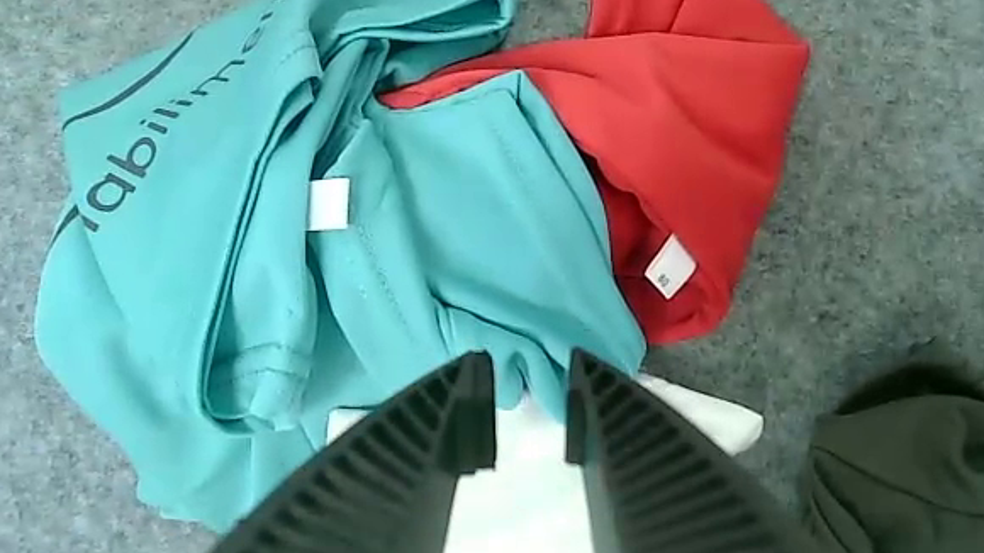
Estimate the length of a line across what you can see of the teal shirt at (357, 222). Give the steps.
Actual size ≈ 14.7 cm
Endpoints: (37, 327), (576, 151)
Apparent size = sqrt((576 - 37)^2 + (327 - 151)^2) = 567 px
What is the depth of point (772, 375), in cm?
25.3
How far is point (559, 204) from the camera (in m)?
0.19
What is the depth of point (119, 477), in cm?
25.3
